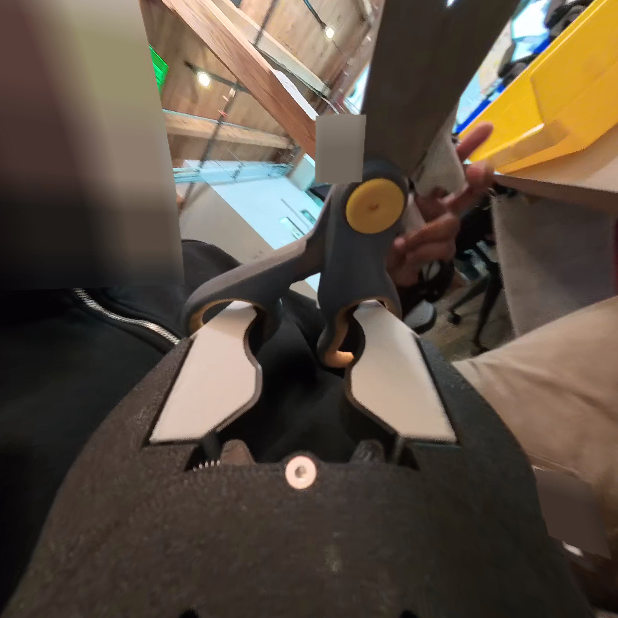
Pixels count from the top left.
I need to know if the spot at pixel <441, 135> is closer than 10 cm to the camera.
no

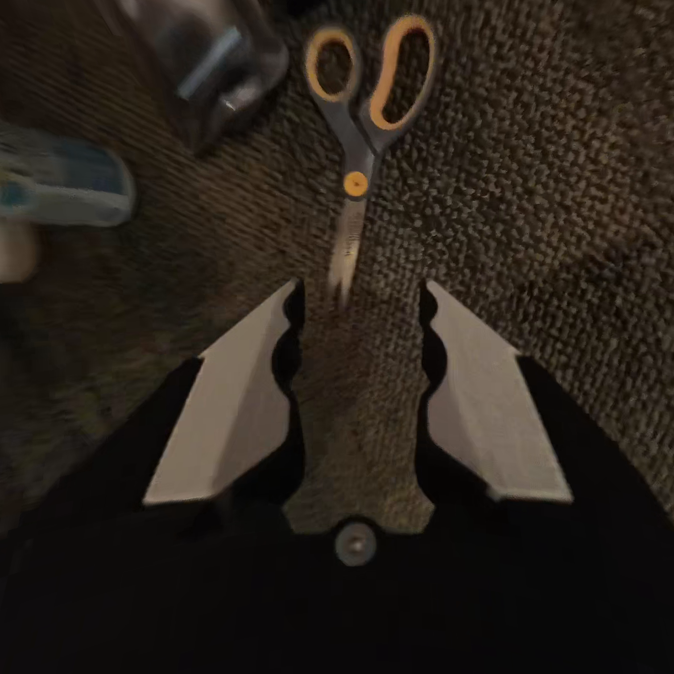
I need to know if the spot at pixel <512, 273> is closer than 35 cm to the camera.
yes

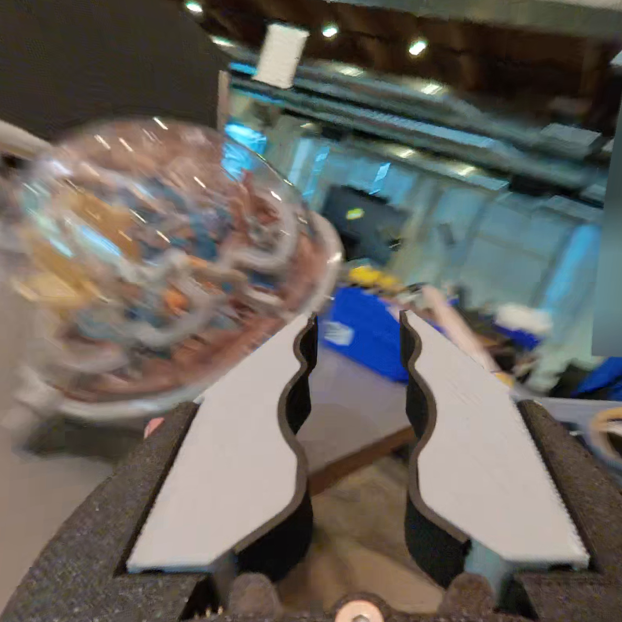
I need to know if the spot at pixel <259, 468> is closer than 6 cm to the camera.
no

